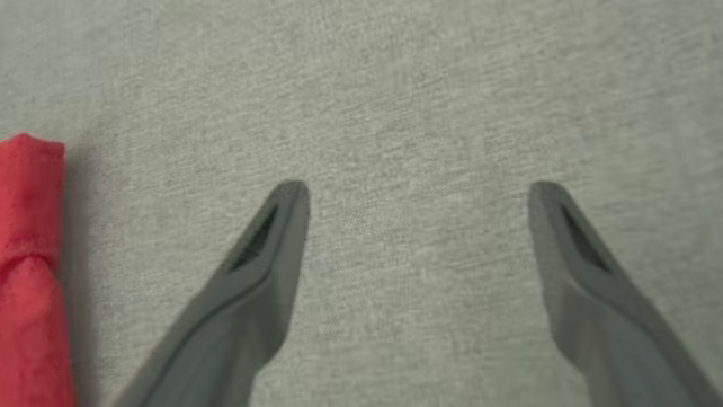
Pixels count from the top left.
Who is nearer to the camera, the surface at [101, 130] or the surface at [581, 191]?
the surface at [581, 191]
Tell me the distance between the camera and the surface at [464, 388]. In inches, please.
about 6.2 inches
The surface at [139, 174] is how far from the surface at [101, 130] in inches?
about 1.3 inches
